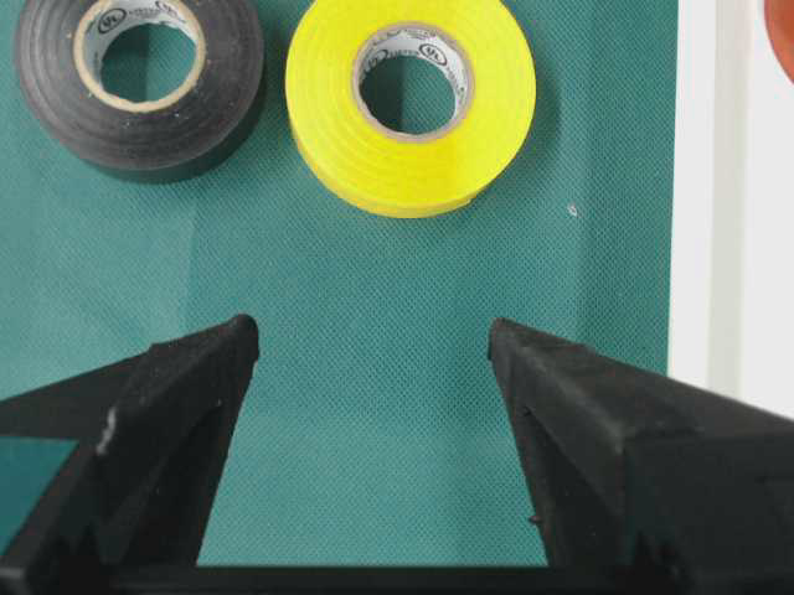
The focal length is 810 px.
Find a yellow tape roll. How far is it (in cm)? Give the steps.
Position in the image: (392, 174)
Edges: (289, 109), (534, 109)
Size in pixels = 534 - 289 = 245 px
Real size ≈ 7.1 cm
Distance = focal length · real size / size in pixels = 810 · 7.1 / 245 = 23.5 cm
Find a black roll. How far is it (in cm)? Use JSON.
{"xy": [169, 139], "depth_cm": 22.8}
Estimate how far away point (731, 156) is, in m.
0.258
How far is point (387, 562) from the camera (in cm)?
24.1
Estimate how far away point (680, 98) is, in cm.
21.8
